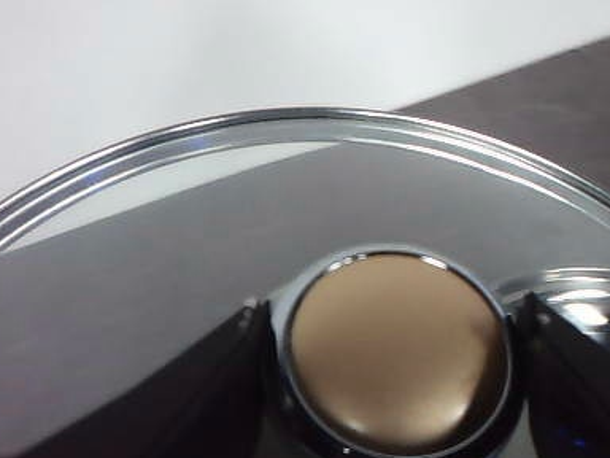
**Question:** Is pixel <67, 390> nearer the camera than pixel <24, 287>, or is it the reverse?
**Answer:** pixel <67, 390>

**Question:** Is pixel <450, 454> nearer the camera than pixel <189, 237>, or is it the reverse?
**Answer:** pixel <450, 454>

**Question:** Is pixel <7, 232> nearer the camera than pixel <348, 237>, or is it the reverse?
**Answer:** pixel <7, 232>

**Question:** How much distance lies between the lid at <191, 240> and pixel <56, 129>, point to point?
**Answer:** 17.2 cm

**Question:** camera to the lid at <191, 240> distance pls
**Answer:** 78.5 cm

